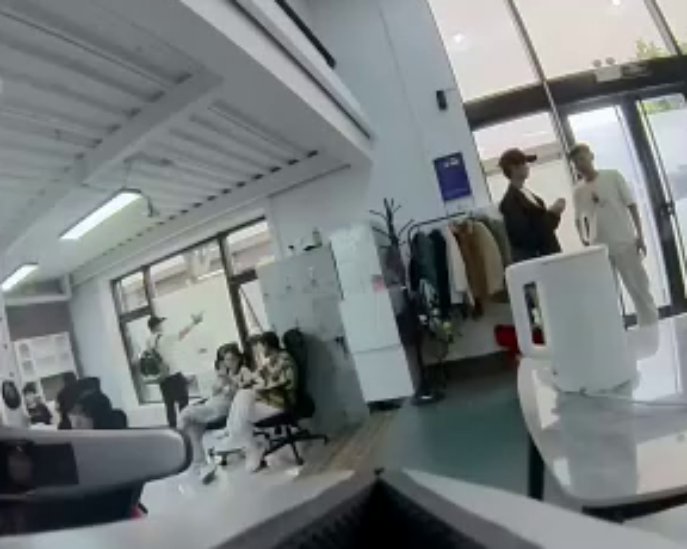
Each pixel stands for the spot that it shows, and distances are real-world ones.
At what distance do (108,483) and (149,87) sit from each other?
9.126 ft

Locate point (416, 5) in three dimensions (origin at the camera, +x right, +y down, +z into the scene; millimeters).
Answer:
(818, -3267, 3759)

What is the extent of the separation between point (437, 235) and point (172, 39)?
2.63m

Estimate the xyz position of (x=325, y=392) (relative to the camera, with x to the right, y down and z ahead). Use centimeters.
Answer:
(-19.7, 123.5, 365.3)

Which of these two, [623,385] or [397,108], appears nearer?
[623,385]

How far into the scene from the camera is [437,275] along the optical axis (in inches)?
130.03

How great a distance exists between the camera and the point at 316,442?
3.35m

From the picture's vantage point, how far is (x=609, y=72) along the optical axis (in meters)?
3.19

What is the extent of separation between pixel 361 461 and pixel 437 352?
1.39 metres

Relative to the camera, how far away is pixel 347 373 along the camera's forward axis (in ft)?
11.65

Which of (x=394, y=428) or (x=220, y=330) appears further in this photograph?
(x=220, y=330)

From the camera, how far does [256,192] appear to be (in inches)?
170.42

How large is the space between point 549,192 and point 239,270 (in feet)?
12.93

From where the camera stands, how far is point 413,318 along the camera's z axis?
3305 mm

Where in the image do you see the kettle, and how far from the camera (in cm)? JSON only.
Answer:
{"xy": [573, 321], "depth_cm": 56.0}

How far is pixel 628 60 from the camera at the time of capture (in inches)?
121.99

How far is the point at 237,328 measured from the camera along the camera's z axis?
478.4cm
